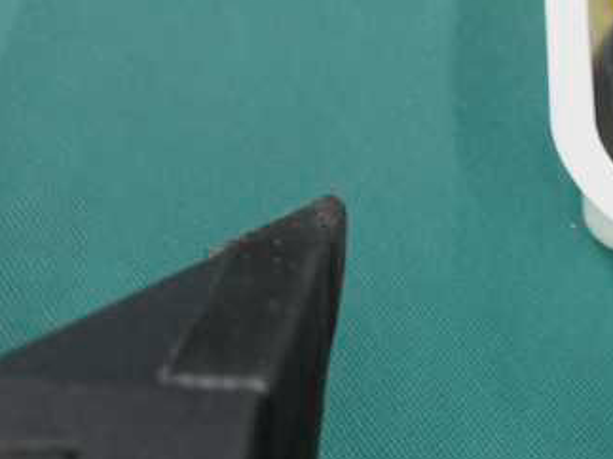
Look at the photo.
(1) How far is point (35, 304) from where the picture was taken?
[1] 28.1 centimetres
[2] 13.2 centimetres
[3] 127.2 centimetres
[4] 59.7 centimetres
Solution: 1
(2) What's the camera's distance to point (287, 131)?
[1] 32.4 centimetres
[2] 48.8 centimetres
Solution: 1
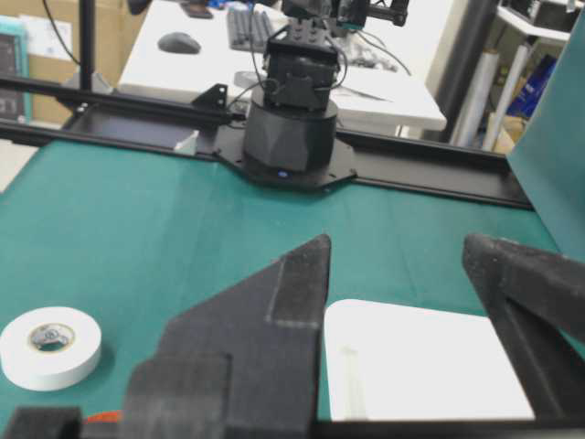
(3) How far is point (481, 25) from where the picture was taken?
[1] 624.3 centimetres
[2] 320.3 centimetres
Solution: 2
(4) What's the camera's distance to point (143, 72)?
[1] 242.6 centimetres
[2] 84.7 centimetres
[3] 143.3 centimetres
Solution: 3
